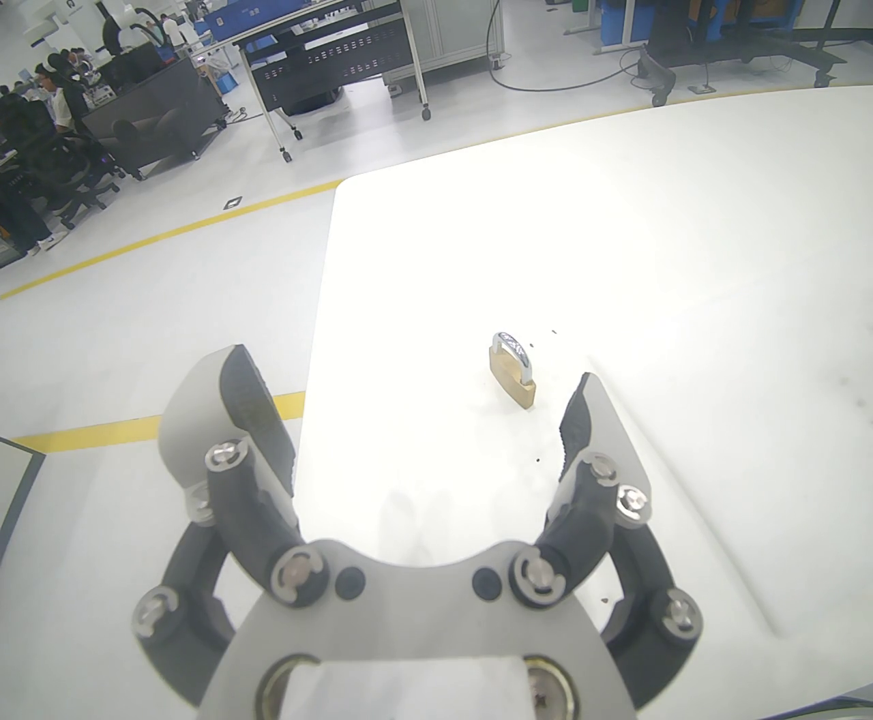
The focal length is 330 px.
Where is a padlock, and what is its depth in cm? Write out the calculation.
Pixel: (511, 371)
Edges: (492, 338), (534, 398)
Apparent size = √((534 − 492)² + (398 − 338)²) = 73 px
True size ≈ 5.0 cm
Distance = focal length × true size ÷ apparent size = 330 × 5.0 ÷ 73 = 22.6 cm
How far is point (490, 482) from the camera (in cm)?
21.3
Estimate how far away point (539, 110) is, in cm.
174.9
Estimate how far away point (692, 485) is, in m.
0.189
